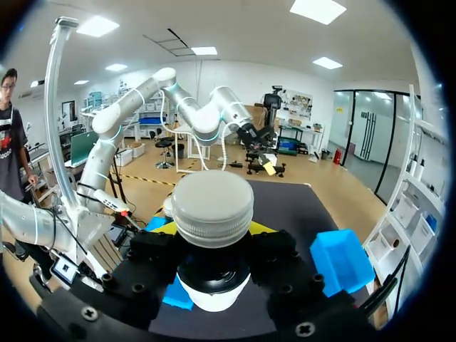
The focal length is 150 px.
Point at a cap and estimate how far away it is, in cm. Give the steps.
Pixel: (213, 205)
Endpoints: (171, 209), (253, 209)
Size in the image = 253 - 171 = 82 px
Actual size ≈ 4.4 cm
Depth = focal length · actual size / size in the image = 150 · 4.4 / 82 = 8.0 cm
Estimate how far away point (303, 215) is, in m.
0.534
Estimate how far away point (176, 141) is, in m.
2.439
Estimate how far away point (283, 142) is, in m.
3.923
